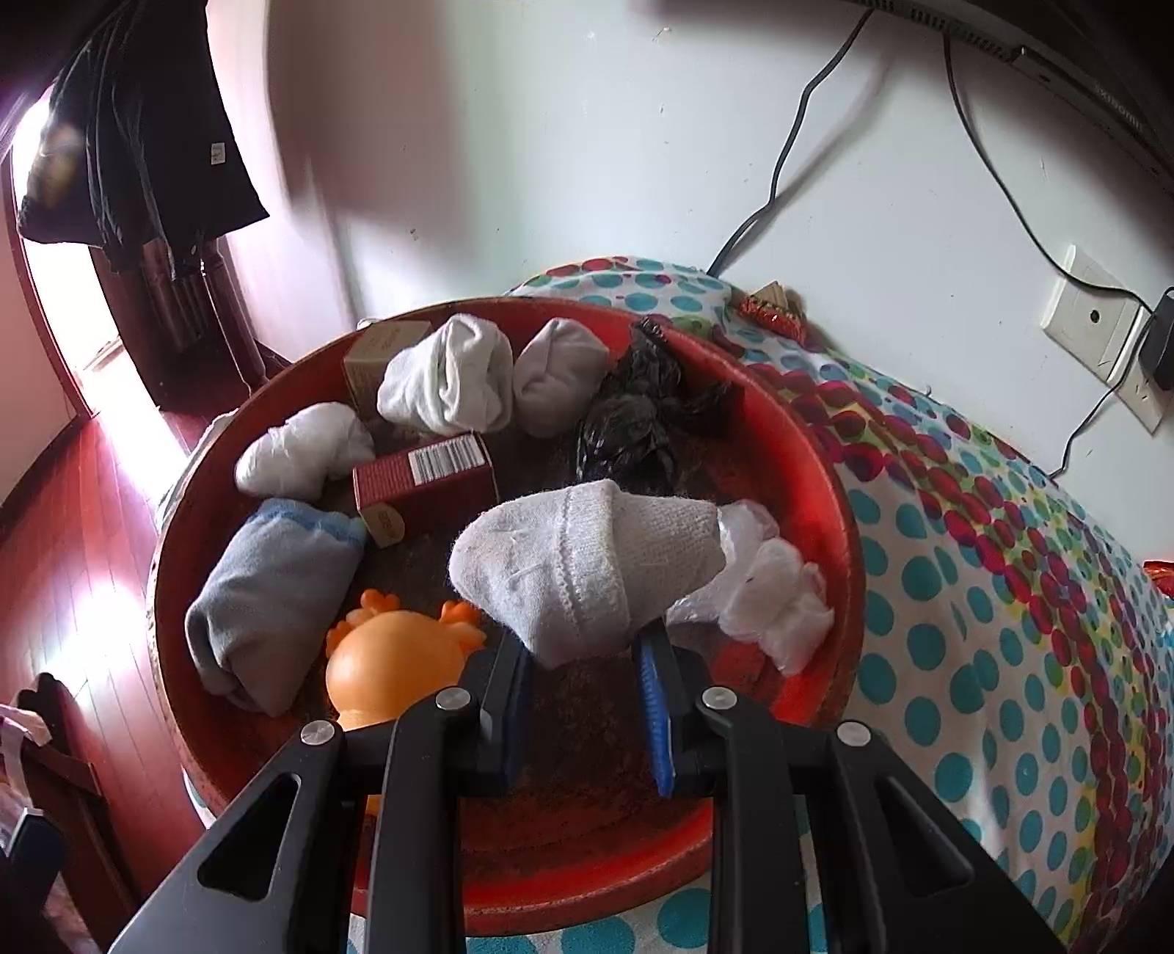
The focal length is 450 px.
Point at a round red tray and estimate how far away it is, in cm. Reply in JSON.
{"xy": [580, 856], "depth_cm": 11.8}
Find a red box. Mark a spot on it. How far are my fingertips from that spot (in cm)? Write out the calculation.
Where the fingertips would meet: at (589, 622), depth ≈ 12.9 cm
Red box: at (438, 485), depth ≈ 18.9 cm
Ahead = object depth - fingertip depth = 18.9 - 12.9 = 6.0 cm
Right of the fingertips ≈ -6.5 cm
Down from the fingertips ≈ -4.2 cm
Straight-line distance = sqrt(ahead^2 + right^2 + down^2) = sqrt(6.0^2 + (-6.5)^2 + (-4.2)^2) = 9.8 cm
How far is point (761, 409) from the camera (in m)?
0.231
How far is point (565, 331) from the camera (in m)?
0.229
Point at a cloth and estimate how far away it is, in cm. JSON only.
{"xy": [446, 385], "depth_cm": 19.6}
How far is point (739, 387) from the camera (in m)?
0.240
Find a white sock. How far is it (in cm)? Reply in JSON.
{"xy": [580, 564], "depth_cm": 10.3}
